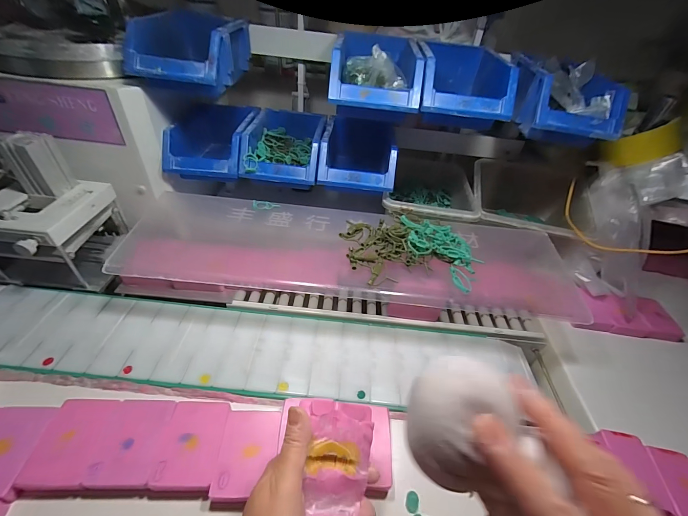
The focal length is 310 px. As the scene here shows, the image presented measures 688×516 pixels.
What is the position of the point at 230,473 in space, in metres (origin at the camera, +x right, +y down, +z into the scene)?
(-0.111, 0.210, 0.299)

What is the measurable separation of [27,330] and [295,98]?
21.37 inches

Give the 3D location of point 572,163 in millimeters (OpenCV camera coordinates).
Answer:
(419, -174, 562)

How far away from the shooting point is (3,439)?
0.303 meters

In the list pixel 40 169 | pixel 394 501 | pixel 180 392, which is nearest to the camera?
pixel 394 501

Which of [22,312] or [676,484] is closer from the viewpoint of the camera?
[676,484]

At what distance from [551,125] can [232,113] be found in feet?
1.847

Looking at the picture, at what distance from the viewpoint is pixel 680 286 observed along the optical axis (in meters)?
0.605

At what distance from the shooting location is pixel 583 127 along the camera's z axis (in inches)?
16.51

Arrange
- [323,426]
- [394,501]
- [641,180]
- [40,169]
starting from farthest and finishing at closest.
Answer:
[641,180] > [40,169] > [394,501] > [323,426]

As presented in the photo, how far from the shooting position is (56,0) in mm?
439

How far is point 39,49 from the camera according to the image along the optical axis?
39.8cm

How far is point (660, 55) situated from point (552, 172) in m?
0.454

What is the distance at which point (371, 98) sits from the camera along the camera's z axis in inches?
16.17

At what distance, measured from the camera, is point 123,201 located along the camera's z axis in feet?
1.690

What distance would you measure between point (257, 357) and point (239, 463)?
119 millimetres

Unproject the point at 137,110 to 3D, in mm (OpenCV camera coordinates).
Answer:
(-300, -214, 444)

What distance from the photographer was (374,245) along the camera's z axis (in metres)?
0.418

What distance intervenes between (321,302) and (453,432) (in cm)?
35.5

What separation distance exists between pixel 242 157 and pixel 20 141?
0.276 m

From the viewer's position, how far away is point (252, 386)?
373 millimetres

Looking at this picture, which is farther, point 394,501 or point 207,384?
point 207,384

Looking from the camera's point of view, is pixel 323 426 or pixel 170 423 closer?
pixel 323 426
